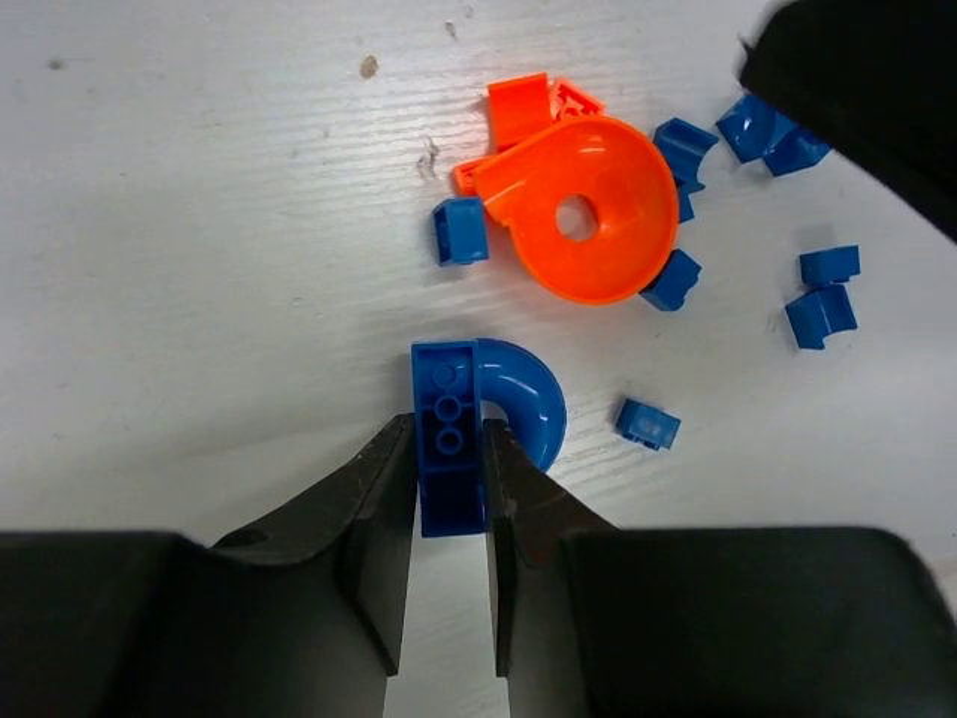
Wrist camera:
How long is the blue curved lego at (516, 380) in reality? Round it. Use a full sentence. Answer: Along its longest axis, the blue curved lego at (516, 380) measures 3 cm.
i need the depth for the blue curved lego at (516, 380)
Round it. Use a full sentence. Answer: As far as I can tell, the blue curved lego at (516, 380) is 15 cm from the camera.
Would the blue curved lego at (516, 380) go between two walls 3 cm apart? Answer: yep
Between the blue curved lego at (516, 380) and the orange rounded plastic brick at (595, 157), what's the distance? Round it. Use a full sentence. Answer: In the real scene, the blue curved lego at (516, 380) and the orange rounded plastic brick at (595, 157) are separated by 6 cm, point to point.
